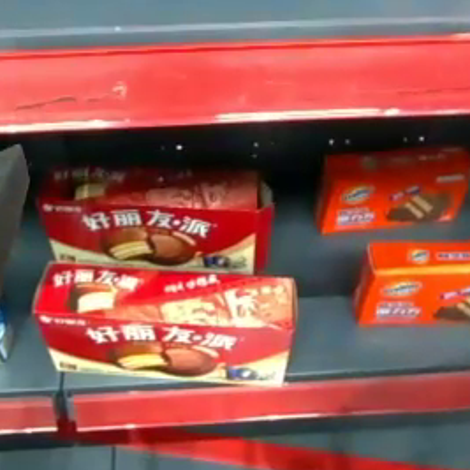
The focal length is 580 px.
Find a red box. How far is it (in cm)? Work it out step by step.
Location: (134, 321)
Edge pixels: (35, 314), (293, 332)
Apparent size = √((293 − 35)² + (332 − 314)²) = 259 px
Physical size ≈ 23.4 cm
Depth = focal length × physical size ÷ apparent size = 580 × 23.4 ÷ 259 = 52.4 cm
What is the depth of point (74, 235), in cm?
64.3
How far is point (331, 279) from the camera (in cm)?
68.2
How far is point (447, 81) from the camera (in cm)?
30.3
